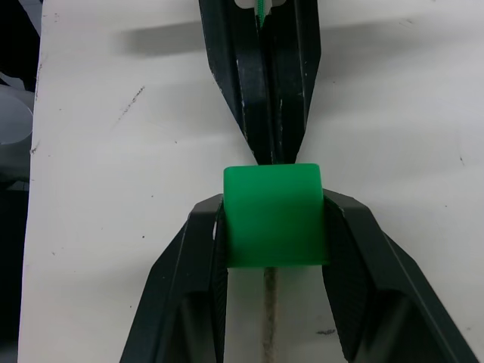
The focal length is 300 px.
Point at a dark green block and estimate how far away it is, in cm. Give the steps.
Pixel: (274, 215)
Opposite edges: (272, 165), (277, 266)
Span in pixels = √((277 − 272)² + (266 − 165)²) = 101 px
Real span ≈ 2.7 cm
Distance from the camera = focal length × real span / span in pixels = 300 × 2.7 / 101 = 8.0 cm
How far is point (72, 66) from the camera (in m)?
0.130
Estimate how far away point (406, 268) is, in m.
0.061
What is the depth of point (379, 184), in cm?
10.8
